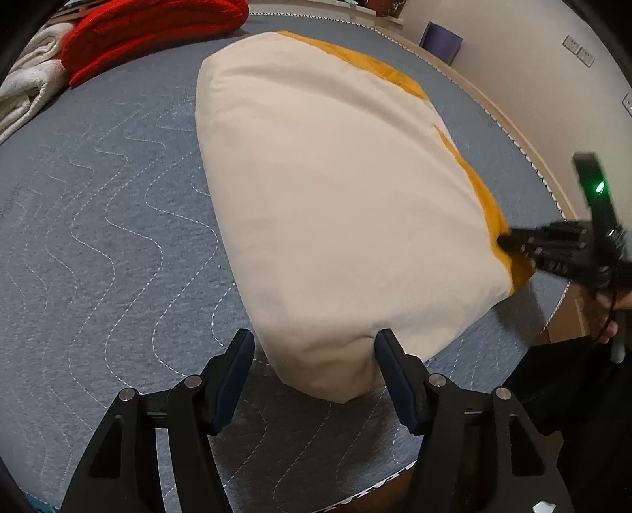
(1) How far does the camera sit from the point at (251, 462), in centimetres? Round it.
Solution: Maybe 12 cm.
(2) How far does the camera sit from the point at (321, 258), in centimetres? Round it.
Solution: Maybe 13 cm.
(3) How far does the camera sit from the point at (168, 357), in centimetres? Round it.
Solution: Maybe 12 cm.
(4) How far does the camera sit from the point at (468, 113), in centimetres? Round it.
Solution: Maybe 49 cm.
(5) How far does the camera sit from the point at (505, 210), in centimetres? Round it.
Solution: Maybe 31 cm.
